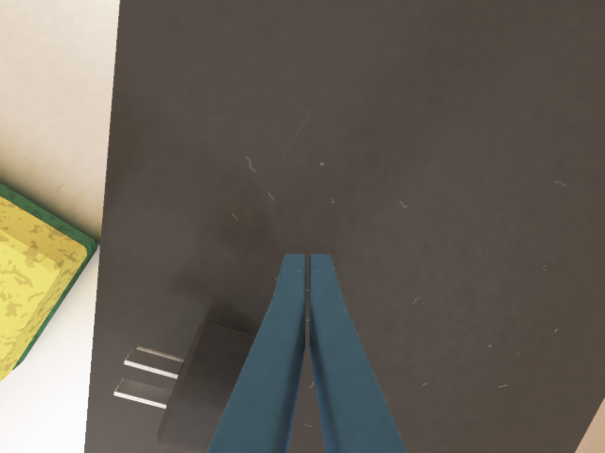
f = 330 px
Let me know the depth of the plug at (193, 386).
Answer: Depth: 9.9 cm.
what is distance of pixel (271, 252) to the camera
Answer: Roughly 12.8 cm.
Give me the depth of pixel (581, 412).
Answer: 16.2 cm or so.
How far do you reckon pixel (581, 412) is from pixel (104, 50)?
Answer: Just about 25.9 cm.
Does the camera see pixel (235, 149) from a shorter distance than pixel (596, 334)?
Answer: yes
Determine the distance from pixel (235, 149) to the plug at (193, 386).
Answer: Best guess: 7.9 cm.
